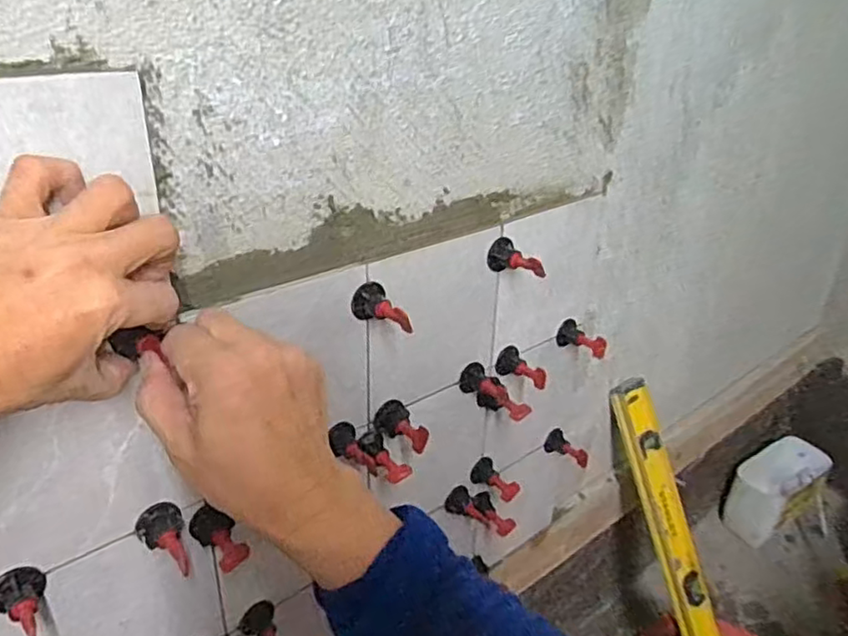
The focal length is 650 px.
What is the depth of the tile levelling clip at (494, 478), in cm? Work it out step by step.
Endpoints: (474, 464), (513, 499)
Real size: about 5.6 cm
Size in pixels = sqrt((513 - 474)^2 + (499 - 464)^2) = 52 px
Distance = focal length * real size / size in pixels = 650 * 5.6 / 52 = 70.0 cm
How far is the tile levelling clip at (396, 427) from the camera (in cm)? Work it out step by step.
Endpoints: (378, 409), (428, 442)
Real size: about 5.2 cm
Size in pixels = sqrt((428 - 378)^2 + (442 - 409)^2) = 60 px
Distance = focal length * real size / size in pixels = 650 * 5.2 / 60 = 56.3 cm
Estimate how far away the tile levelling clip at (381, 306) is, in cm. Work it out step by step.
Endpoints: (350, 304), (410, 320)
Real size: about 4.7 cm
Size in pixels = sqrt((410 - 350)^2 + (320 - 304)^2) = 62 px
Distance = focal length * real size / size in pixels = 650 * 4.7 / 62 = 49.3 cm
